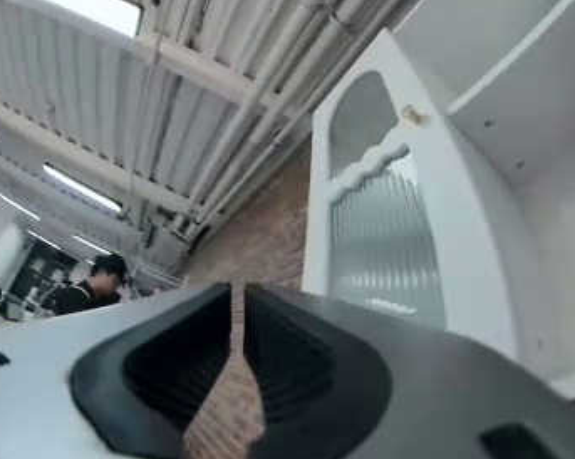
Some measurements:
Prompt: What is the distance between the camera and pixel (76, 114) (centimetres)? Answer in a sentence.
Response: The scene depth at pixel (76, 114) is 197.0 cm.

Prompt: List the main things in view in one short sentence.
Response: In view are a black gripper, a white cabinet with a glass-panelled door, a brick wall, ceiling pipes, lights and a person.

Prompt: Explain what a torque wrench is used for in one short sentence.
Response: A torque wrench is used to tighten a nut or bolt to a specific torque.

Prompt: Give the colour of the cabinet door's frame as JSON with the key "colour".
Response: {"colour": "white"}

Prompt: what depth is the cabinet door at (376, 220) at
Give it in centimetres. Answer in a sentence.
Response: Measured from the camera, the cabinet door at (376, 220) is 38.0 cm away.

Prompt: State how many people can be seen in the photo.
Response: One person

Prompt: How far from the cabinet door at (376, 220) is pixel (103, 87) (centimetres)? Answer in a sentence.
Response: The Euclidean distance from pixel (103, 87) to the cabinet door at (376, 220) measures 253.8 cm.

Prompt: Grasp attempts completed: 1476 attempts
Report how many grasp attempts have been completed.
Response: 1476 grasp attempts have been completed.

